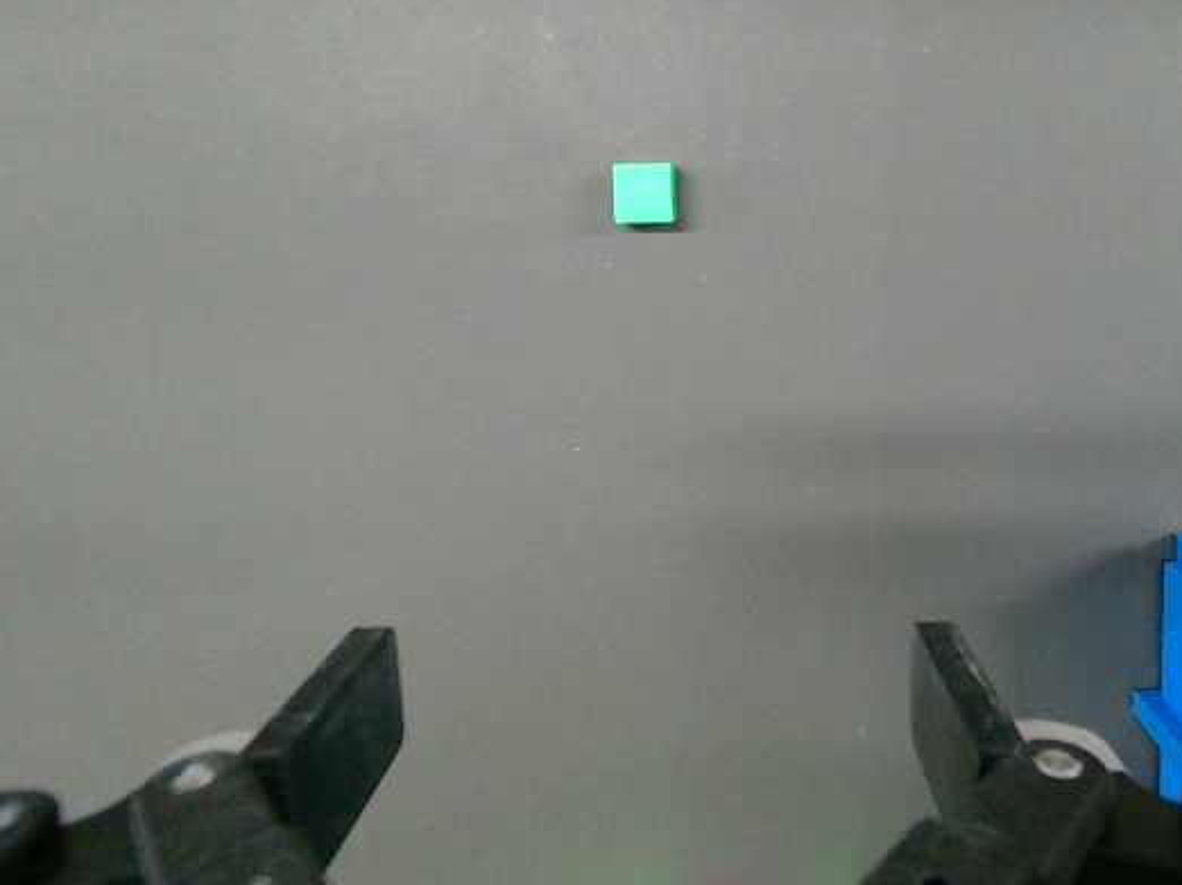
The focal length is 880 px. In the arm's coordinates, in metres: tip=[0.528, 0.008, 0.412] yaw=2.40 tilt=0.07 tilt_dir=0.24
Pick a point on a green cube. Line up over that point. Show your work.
Green cube: at (644, 184)
Where the gripper would land: (724, 349)
Error right in the image ≈ -0.047 m
Error up in the image ≈ 0.109 m
Image right, in the arm's axes = (cos(yaw), sin(yaw)) = (cos(2.40), sin(2.40)) = (-0.737, 0.675)
Image up, in the arm's axes = (-sin(yaw), cos(yaw)) = (-0.675, -0.737)
Move = error right × image right + error up × image up = -0.047 × (-0.737, 0.675) + 0.109 × (-0.675, -0.737) = (-0.039, -0.112) m
Target = tip + move = (0.528, 0.008) + (-0.039, -0.112) = (0.489, -0.104) m
Length of the move = √((-0.039)² + (-0.112)²) = 0.119 m
Lined up before moving (within 0.02 m)? 0.119 ≥ 0.02, so no
